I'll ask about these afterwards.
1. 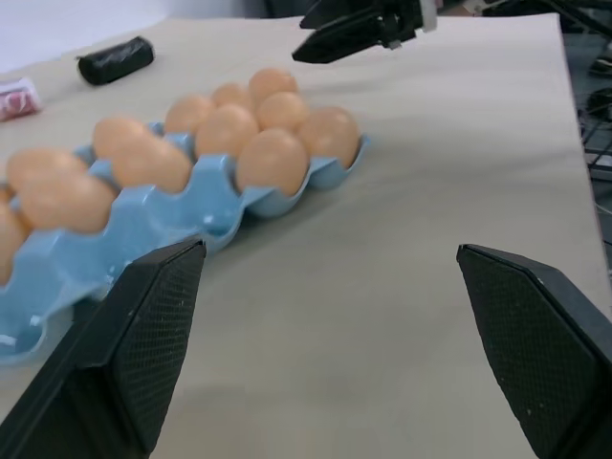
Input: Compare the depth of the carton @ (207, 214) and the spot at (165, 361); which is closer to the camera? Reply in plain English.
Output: The spot at (165, 361) is in front.
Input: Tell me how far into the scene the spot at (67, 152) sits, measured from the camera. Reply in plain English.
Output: 22.9 cm or so.
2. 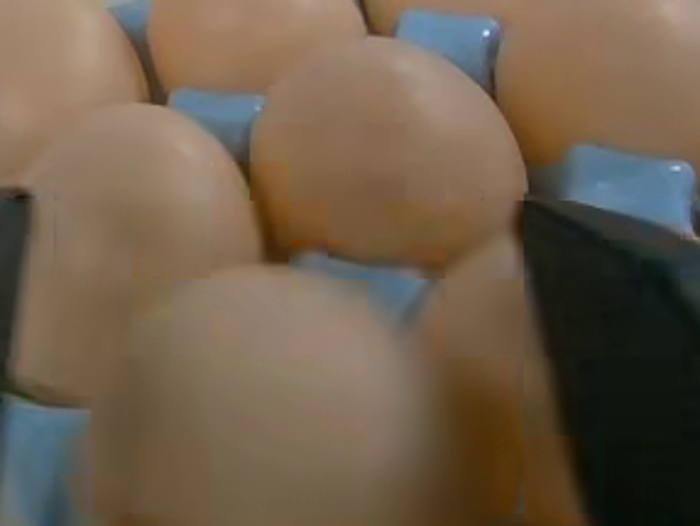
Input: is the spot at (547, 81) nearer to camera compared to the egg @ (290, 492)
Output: No.
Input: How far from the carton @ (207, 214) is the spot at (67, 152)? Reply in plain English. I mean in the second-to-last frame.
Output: About 9.9 cm.
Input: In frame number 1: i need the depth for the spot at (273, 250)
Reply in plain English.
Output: The camera is 22.5 cm from the spot at (273, 250).
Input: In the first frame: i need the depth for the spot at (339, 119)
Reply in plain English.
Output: The camera is 24.3 cm from the spot at (339, 119).
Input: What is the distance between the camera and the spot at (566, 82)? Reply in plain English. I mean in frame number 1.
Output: Depth: 38.6 cm.
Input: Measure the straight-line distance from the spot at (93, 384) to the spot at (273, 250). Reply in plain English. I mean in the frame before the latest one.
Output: 17.0 cm or so.
